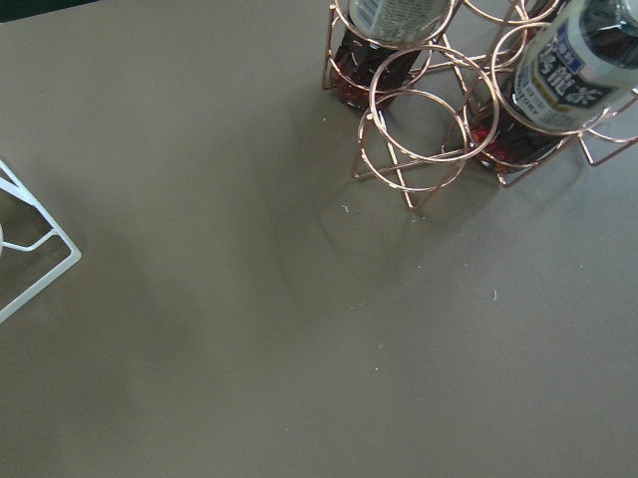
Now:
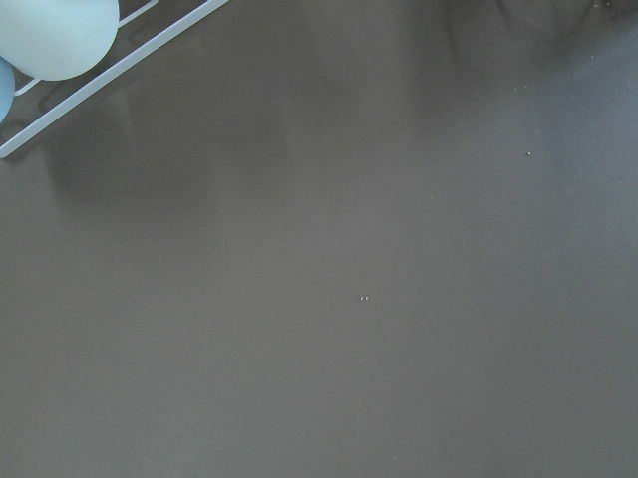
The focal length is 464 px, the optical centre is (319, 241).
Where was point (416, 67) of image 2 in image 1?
[254, 304]
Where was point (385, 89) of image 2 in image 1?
[227, 329]
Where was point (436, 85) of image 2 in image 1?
[276, 318]
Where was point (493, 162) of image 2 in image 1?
[343, 384]
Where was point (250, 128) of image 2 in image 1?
[97, 391]
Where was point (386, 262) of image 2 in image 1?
out of view
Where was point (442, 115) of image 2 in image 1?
[285, 345]
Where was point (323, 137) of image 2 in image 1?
[171, 388]
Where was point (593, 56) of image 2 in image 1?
[420, 266]
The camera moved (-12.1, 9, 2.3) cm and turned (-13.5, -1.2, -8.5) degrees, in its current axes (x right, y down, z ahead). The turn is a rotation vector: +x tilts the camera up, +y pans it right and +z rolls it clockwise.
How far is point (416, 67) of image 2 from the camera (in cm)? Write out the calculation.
In image 1: (254, 304)
Lens distortion: small
With the camera's turn undone = (254, 304) rotated by (13.5, 1.2, 8.5) degrees = (264, 185)
Disparity in x = 264 - 416 = -152 px
Pixels from centre = 264 - 319 = -55 px
Depth = (focal length · move right - pixels from centre · move ahead) / disparity = (464 · (-12.1) - (-55) · 2.3) / (-152) = (-5614.4 - (-126.5)) / (-152) = -5487.9 / (-152) = 36.1 cm
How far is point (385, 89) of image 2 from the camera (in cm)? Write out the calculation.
In image 1: (227, 329)
Lens distortion: small
With the camera's turn undone = (227, 329) rotated by (13.5, 1.2, 8.5) degrees = (234, 205)
Disparity in x = 234 - 385 = -151 px
Pixels from centre = 234 - 319 = -85 px
Depth = (focal length · move right - pixels from centre · move ahead) / disparity = (464 · (-12.1) - (-85) · 2.3) / (-151) = (-5614.4 - (-195.5)) / (-151) = -5418.9 / (-151) = 35.9 cm
